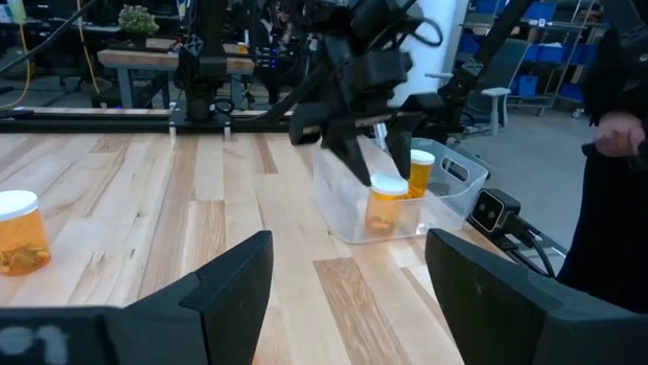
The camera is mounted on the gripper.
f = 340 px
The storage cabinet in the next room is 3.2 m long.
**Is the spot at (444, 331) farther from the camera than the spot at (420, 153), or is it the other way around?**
The spot at (420, 153).

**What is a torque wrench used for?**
Tightening bolts to a set torque

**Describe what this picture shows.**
A black robot arm works over a clear plastic bin holding orange bottles with white lids on a wooden table, with a workshop or lab in the background.

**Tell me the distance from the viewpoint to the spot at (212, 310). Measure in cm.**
6.3 cm.

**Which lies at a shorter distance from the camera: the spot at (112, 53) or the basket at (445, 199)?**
The basket at (445, 199).

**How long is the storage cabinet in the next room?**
The storage cabinet in the next room is 3.2 m long.

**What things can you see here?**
There are orange bottles with white lids, a clear plastic bin, black robot arms and grippers, a wooden tabletop, a chair, a plant, shelves with blue bins, and part of a person.

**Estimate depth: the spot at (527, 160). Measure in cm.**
306.3 cm.

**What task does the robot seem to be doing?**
Moving bottles into or out of a bin

